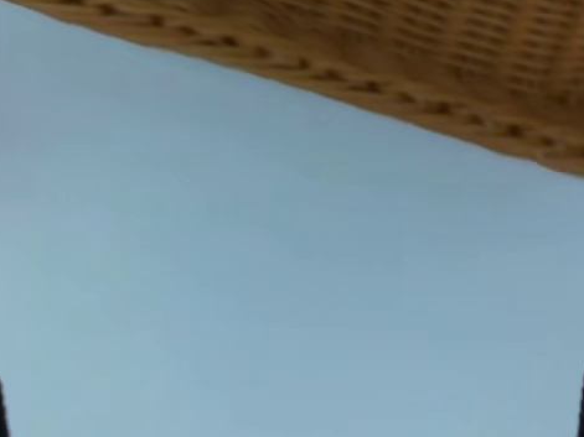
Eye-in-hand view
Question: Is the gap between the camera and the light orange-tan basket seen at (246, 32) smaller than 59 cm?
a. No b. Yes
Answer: b

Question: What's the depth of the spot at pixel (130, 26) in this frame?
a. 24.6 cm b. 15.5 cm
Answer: a

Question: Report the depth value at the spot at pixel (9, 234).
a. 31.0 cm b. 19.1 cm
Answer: a

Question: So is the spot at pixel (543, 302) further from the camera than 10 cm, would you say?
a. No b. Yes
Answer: b

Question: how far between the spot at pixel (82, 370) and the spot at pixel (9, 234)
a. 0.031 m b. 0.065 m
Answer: b

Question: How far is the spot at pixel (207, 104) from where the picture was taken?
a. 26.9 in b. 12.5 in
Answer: b

